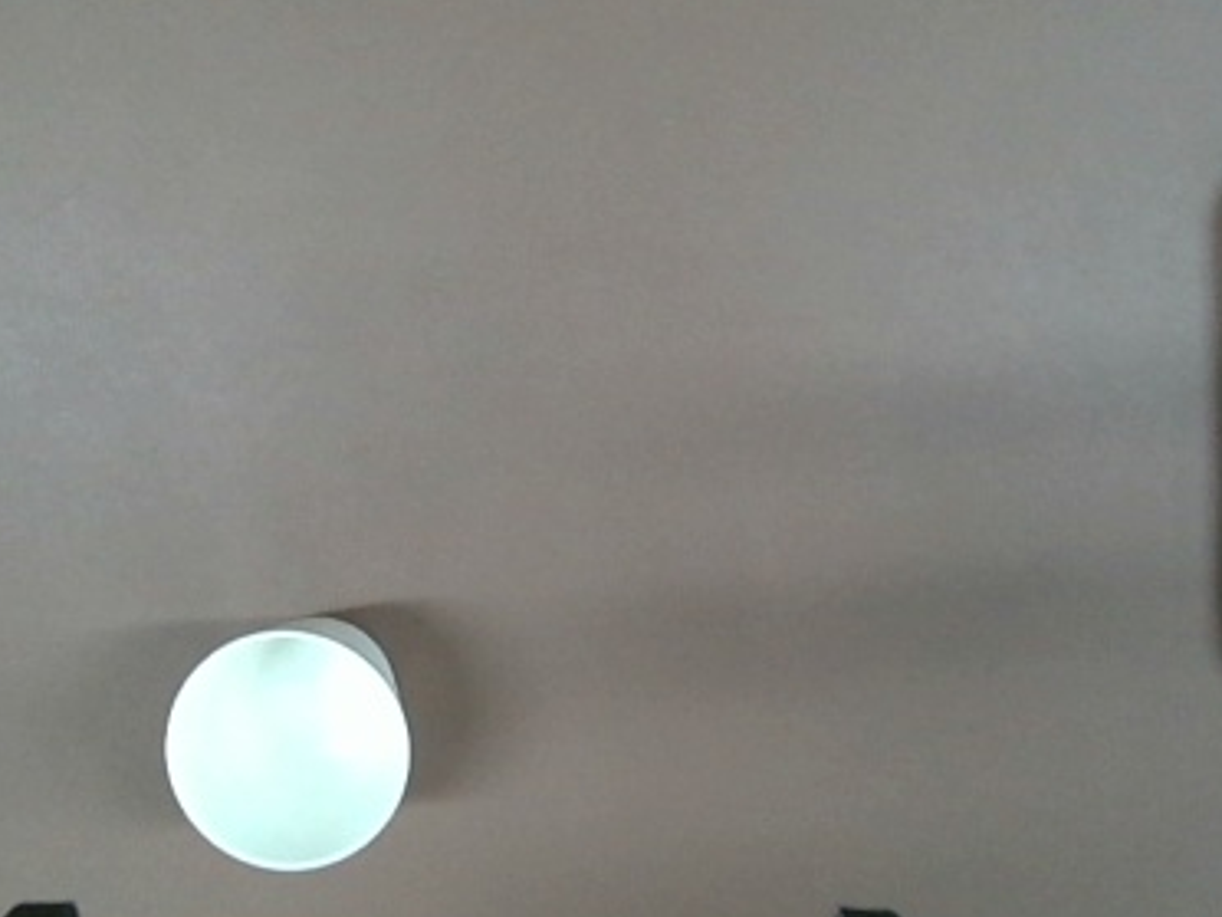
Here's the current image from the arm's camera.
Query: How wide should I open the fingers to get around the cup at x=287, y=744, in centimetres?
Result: 7.6 cm.
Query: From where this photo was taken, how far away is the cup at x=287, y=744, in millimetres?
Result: 406 mm.
